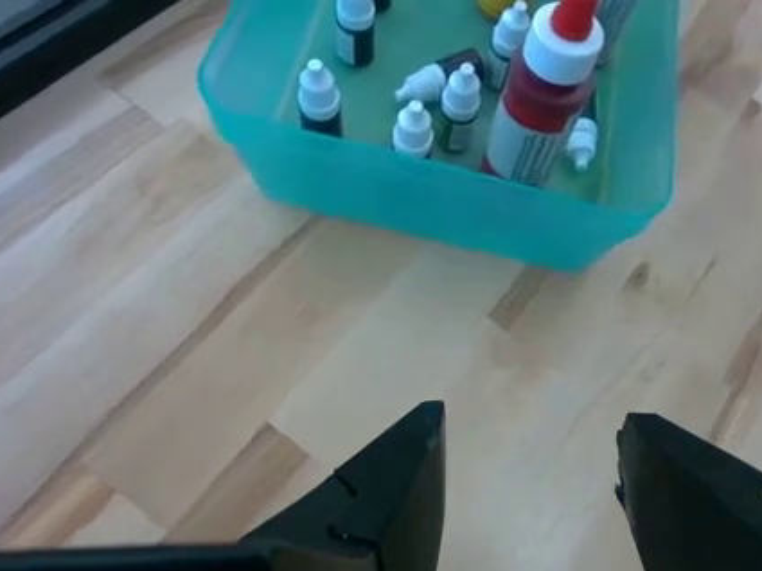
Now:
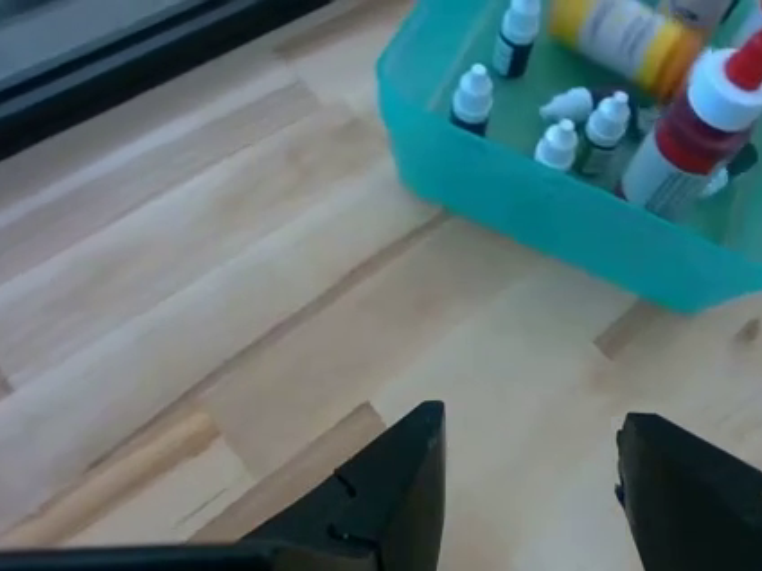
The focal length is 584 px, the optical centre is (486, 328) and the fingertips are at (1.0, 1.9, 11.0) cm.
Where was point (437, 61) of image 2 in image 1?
[275, 63]
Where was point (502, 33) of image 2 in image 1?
[338, 21]
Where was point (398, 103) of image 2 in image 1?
[235, 113]
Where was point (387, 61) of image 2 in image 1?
[210, 72]
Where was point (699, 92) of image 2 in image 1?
[533, 51]
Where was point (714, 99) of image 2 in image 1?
[547, 56]
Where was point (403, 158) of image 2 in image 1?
[257, 171]
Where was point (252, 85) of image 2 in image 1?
[83, 117]
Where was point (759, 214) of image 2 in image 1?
[624, 162]
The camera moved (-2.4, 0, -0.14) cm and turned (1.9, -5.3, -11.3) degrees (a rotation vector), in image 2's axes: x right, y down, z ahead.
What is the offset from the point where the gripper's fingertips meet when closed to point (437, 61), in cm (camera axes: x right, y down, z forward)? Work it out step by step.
In image 1: (275, 63)
Lens distortion: small
Without the rotation = (275, 63) rotated by (-1.9, 5.3, 11.3) degrees = (388, 63)
Parallax in x = 388 - 437 = -49 px
Pixels from centre = 388 - 486 = -98 px
Depth = (focal length · move right - pixels from centre · move ahead) / parallax = (584 · (-2.4) - (-98) · (-0.14)) / (-49) = (-1401.6 - 13.72) / (-49) = -1415.32 / (-49) = 28.9 cm
Right of the camera = (x - centre x) · depth / focal length = (437 - 486) · 28.9 / 584 = -2.4 cm
Down from the camera = (y - centre y) · depth / focal length = (61 - 328) · 28.9 / 584 = -13.2 cm
From the fingertips = (right, down, depth) - fingertips = (-2.4, -13.2, 28.9) - (1.0, 1.9, 11.0) = (-3.4, -15.1, 17.9) cm
If I closed now, would that point be between the fingertips? no
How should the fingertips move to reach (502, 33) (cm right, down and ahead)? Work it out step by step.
In image 1: (338, 21)
Lens distortion: small
Without the rotation = (338, 21) rotated by (-1.9, 5.3, 11.3) degrees = (455, 32)
Parallax in x = 455 - 502 = -47 px
Pixels from centre = 455 - 486 = -31 px
Depth = (focal length · move right - pixels from centre · move ahead) / parallax = (584 · (-2.4) - (-31) · (-0.14)) / (-47) = (-1401.6 - 4.34) / (-47) = -1405.94 / (-47) = 29.9 cm
Right of the camera = (x - centre x) · depth / focal length = (502 - 486) · 29.9 / 584 = 0.8 cm
Down from the camera = (y - centre y) · depth / focal length = (33 - 328) · 29.9 / 584 = -15.1 cm
From the fingertips = (right, down, depth) - fingertips = (0.8, -15.1, 29.9) - (1.0, 1.9, 11.0) = (-0.2, -17.0, 18.9) cm
If I closed now, would that point be between the fingertips? no
